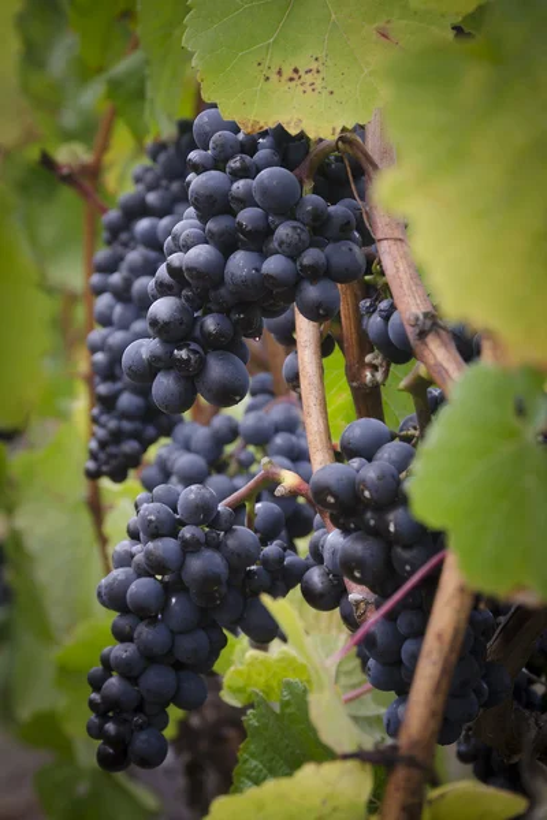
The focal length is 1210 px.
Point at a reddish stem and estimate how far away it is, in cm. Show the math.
Position in the image: (389, 606)
Edge pixels: (328, 663), (445, 550)
Apparent size = √((445 − 328)² + (663 − 550)²) = 163 px
True size ≈ 4.5 cm
Depth = focal length × true size ÷ apparent size = 1210 × 4.5 ÷ 163 = 33.4 cm
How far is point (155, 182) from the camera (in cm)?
55.0
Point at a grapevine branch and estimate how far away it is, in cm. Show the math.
Position in the image: (319, 417)
Edge pixels: (297, 308), (363, 614)
Apparent size = √((363 − 297)² + (614 − 308)²) = 313 px
True size ≈ 10.6 cm
Depth = focal length × true size ÷ apparent size = 1210 × 10.6 ÷ 313 = 41.0 cm
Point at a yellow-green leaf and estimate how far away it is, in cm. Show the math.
Position in the image: (304, 796)
Edge pixels: (208, 813), (371, 783)
Apparent size = √((371 − 208)² + (813 − 783)²) = 166 px
True size ≈ 4.6 cm
Depth = focal length × true size ÷ apparent size = 1210 × 4.6 ÷ 166 = 33.5 cm
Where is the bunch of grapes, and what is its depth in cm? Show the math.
Position in the image: (194, 573)
Edge pixels: (107, 770), (271, 379)
Apparent size = √((271 − 107)² + (770 − 379)²) = 424 px
True size ≈ 13.8 cm
Depth = focal length × true size ÷ apparent size = 1210 × 13.8 ÷ 424 = 39.4 cm
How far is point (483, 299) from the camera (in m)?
0.290
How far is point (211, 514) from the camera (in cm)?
38.9
